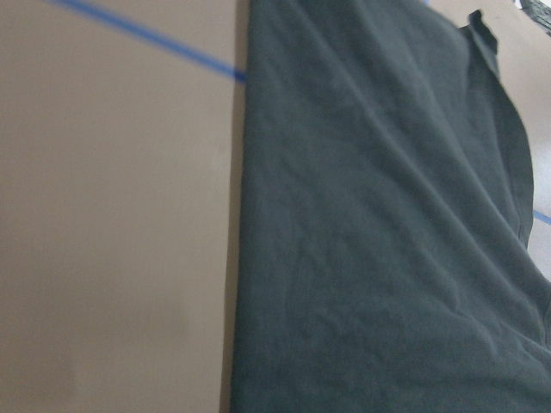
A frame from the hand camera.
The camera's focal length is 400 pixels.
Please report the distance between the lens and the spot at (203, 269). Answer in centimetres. About 21.2 centimetres from the camera.
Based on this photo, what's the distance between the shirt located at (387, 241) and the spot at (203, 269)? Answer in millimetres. ~141 millimetres
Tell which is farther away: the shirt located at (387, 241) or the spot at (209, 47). Looks like the shirt located at (387, 241).
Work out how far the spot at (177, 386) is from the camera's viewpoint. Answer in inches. The camera is 7.5 inches from the spot at (177, 386).
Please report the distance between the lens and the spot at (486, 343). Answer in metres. The spot at (486, 343) sits about 0.310 metres away.
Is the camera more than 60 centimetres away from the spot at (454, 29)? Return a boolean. false
